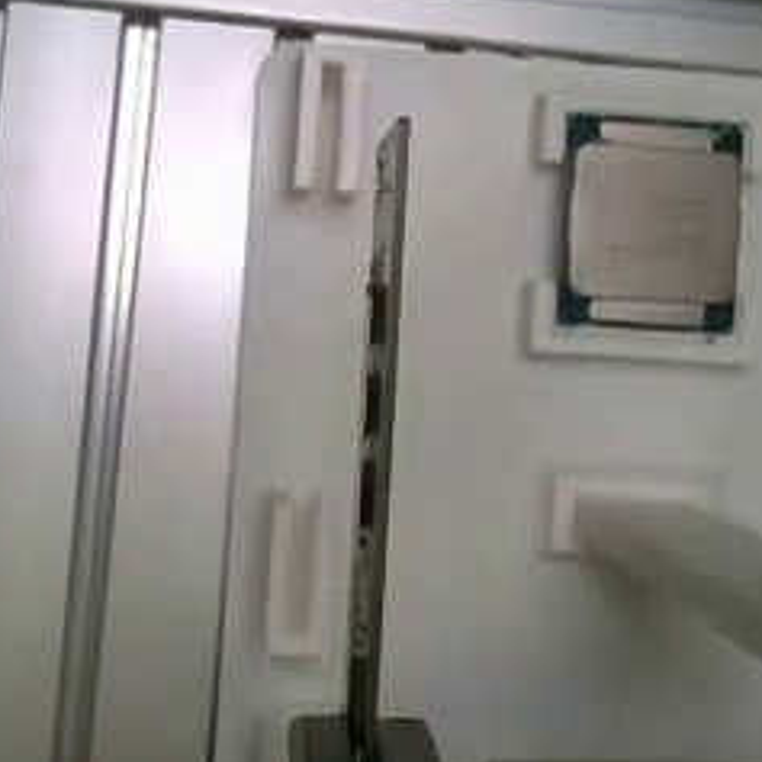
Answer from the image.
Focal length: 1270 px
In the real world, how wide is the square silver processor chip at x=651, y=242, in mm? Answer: 42 millimeters
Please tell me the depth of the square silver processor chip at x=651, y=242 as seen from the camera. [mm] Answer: 313 millimeters
